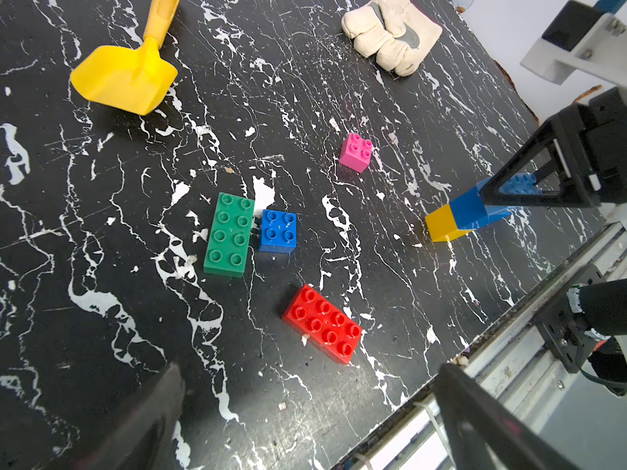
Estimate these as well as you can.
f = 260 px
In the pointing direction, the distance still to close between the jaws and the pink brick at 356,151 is 24 centimetres.
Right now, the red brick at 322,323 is 12 centimetres from the gripper tips.
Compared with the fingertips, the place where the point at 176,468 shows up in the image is lower.
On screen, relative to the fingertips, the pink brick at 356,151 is higher.
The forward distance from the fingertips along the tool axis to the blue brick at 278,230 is 15 centimetres.
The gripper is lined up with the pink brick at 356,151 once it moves 5 centimetres right and 3 centimetres up.
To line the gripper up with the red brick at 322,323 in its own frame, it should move 1 centimetre right and 7 centimetres down.
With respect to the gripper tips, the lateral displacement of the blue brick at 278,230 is 3 centimetres left.
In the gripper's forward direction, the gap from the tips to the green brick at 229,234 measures 13 centimetres.
